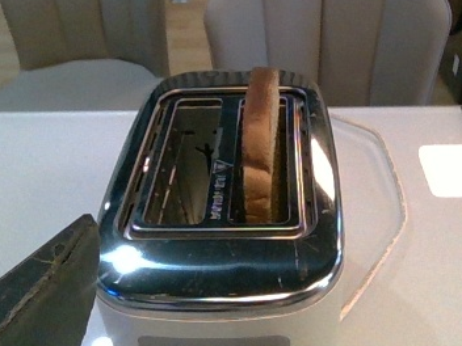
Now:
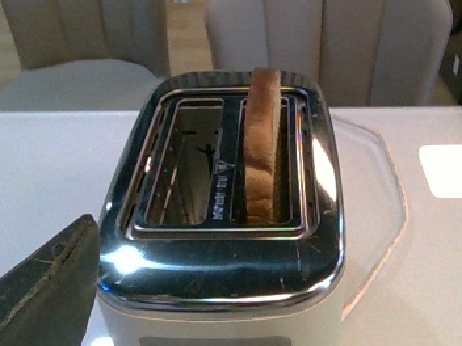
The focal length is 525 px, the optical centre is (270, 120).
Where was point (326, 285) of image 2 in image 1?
[324, 284]
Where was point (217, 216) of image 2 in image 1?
[215, 216]
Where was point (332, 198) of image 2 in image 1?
[330, 197]
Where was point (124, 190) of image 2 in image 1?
[122, 190]
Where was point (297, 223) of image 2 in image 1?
[295, 222]
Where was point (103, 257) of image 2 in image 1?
[102, 257]
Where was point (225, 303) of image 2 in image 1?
[223, 302]
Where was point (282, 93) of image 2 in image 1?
[281, 93]
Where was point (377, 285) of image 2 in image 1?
[376, 284]
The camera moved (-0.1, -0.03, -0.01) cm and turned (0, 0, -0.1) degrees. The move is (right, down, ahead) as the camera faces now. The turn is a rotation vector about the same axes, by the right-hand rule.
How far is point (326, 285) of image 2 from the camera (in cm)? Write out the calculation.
Same point in image 1: (324, 284)
Lens distortion: small
With the camera's turn undone = (324, 284) rotated by (0, 0, 0.1) degrees = (324, 284)
Parallax in x = 324 − 326 = -2 px, too small to triangulate
Depth by eye ≈ 28.3 cm
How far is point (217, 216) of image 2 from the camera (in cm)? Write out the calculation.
Same point in image 1: (215, 216)
Lens distortion: small
With the camera's turn undone = (215, 216) rotated by (0, 0, 0.1) degrees = (215, 216)
Parallax in x = 215 − 217 = -2 px, too small to triangulate
Depth by eye ≈ 31.7 cm
